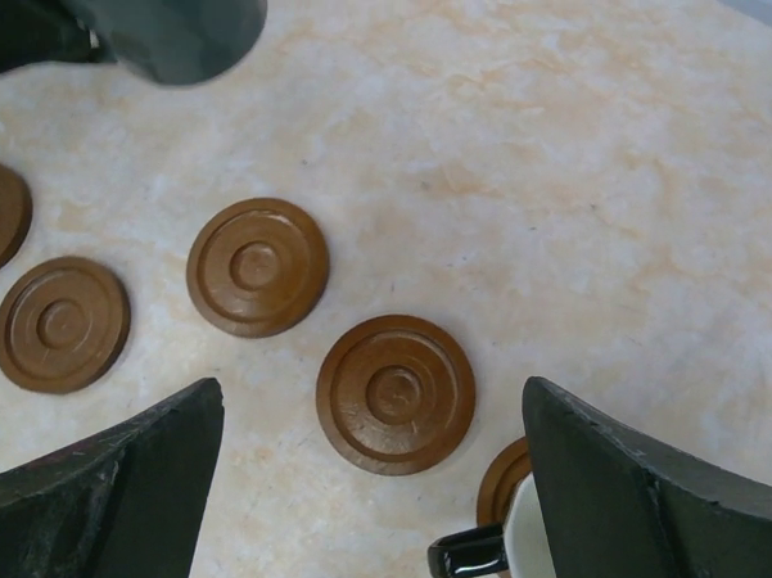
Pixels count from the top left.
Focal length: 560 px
To grasp the brown coaster @ x=396, y=396, the jaws have to slide right.
The brown coaster @ x=396, y=396 lies ahead of the gripper tips, along the gripper axis, by 0.122 metres.
